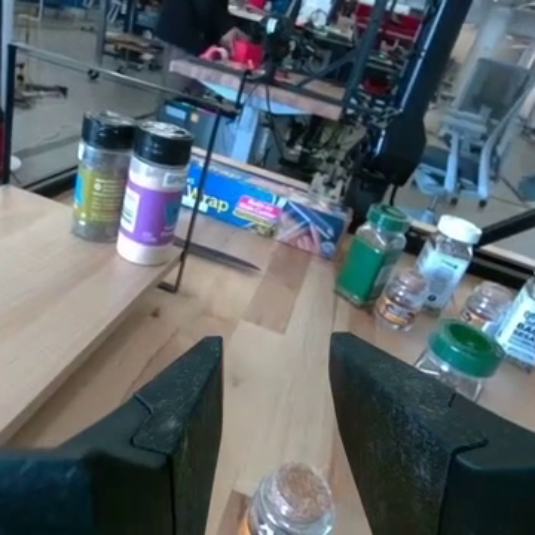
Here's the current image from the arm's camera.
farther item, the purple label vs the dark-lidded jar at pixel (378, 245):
The dark-lidded jar
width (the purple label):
4.5cm
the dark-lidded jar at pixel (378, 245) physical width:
4.9cm
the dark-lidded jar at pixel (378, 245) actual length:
10.8cm
